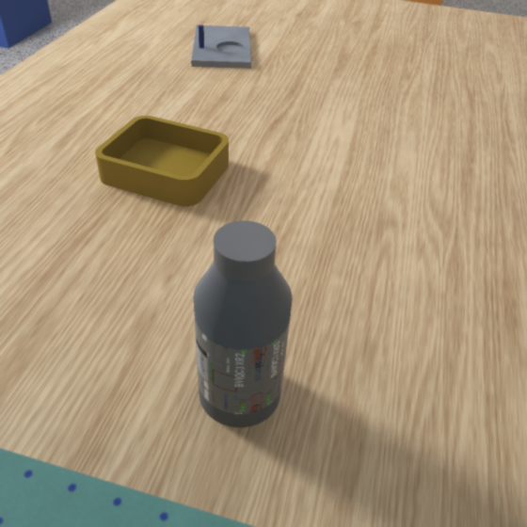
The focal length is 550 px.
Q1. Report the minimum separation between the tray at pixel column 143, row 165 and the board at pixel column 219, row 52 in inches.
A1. 7

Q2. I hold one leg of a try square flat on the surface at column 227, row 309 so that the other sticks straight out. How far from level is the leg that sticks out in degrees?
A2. 27

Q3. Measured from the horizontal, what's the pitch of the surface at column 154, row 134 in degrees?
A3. 89

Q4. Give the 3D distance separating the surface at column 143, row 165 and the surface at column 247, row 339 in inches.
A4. 12

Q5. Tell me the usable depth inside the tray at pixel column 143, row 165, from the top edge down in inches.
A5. 1

